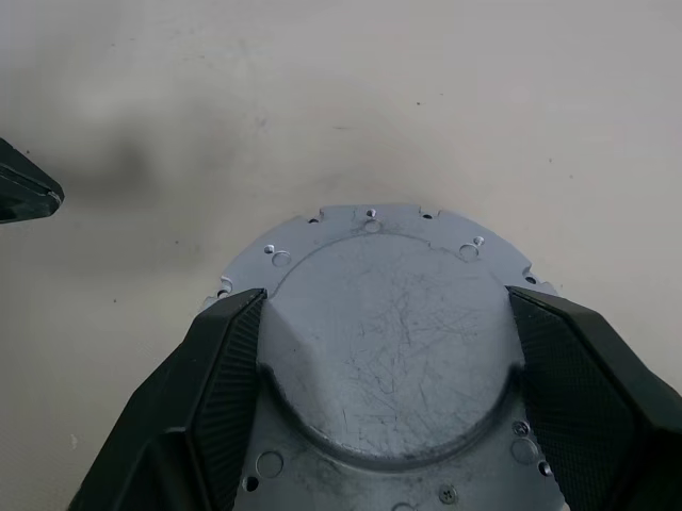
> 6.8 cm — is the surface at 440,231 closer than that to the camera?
Nope.
